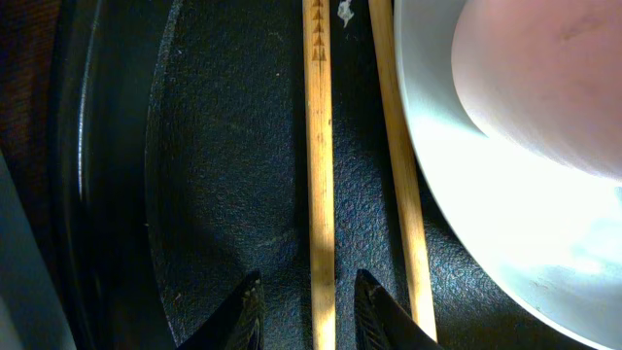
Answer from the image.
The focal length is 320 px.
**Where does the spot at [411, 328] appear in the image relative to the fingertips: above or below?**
Below.

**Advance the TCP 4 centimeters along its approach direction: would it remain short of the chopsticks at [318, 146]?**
Nope.

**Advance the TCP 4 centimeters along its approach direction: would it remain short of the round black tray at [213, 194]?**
Nope.

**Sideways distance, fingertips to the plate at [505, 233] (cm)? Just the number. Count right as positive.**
6.2

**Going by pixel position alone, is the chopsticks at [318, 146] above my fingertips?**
Yep.

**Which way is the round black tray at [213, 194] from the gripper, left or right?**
left

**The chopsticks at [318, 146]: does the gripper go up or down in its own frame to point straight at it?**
up

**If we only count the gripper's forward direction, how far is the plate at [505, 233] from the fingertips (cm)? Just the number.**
1.0

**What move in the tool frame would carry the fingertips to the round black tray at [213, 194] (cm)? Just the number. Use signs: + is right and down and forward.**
-3.1, -2.1, 1.9

